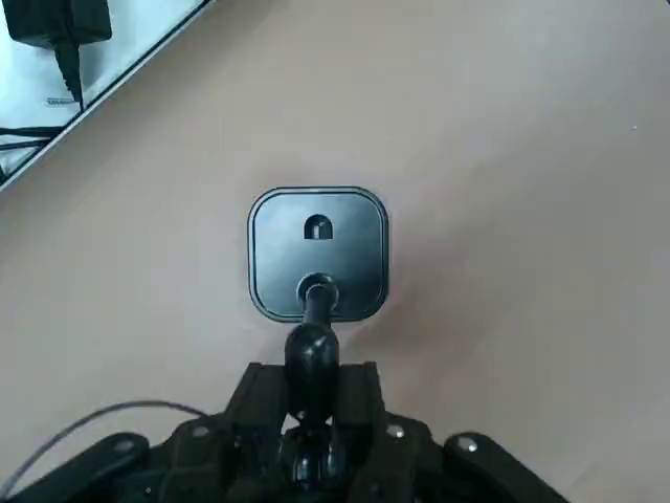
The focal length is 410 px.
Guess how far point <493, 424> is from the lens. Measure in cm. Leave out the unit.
38.2

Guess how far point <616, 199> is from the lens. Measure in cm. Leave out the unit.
37.7

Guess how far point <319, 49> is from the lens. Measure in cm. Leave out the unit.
37.5

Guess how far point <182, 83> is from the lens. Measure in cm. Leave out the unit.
37.6

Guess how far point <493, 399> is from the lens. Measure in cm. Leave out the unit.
38.2

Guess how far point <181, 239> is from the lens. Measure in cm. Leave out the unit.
37.9

